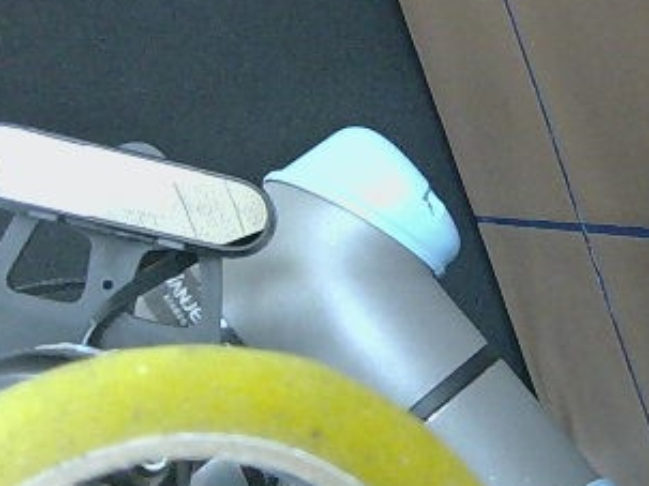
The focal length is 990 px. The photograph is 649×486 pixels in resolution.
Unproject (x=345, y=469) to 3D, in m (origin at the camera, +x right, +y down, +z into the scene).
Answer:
(0.004, 0.042, 0.186)

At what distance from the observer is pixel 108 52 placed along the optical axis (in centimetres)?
130.3

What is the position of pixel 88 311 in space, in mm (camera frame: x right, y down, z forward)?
(-73, 21, 319)

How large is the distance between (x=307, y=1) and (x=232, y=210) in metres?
1.04

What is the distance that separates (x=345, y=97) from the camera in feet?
4.38

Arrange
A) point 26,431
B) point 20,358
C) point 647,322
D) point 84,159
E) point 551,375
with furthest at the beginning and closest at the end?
point 551,375 > point 647,322 > point 84,159 > point 20,358 > point 26,431

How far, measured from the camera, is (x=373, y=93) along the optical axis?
52.62 inches

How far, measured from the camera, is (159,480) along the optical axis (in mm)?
205

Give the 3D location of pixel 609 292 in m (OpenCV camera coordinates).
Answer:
(0.281, 0.049, 0.957)

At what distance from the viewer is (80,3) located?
1296mm

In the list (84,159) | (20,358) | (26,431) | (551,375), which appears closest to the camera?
(26,431)

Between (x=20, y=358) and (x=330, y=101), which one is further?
(x=330, y=101)

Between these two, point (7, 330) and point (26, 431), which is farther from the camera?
point (7, 330)

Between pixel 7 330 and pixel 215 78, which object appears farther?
pixel 215 78

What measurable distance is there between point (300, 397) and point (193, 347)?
0.02 m

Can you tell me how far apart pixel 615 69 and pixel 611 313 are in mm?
306

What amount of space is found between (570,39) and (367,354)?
50.0 centimetres

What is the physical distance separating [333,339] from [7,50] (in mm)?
998

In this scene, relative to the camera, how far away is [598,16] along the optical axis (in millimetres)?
760

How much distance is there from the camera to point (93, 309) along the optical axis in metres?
0.32

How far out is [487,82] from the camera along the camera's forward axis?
3.569ft

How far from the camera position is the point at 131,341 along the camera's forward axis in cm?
32.4

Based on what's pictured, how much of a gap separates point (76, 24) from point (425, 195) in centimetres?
93.8
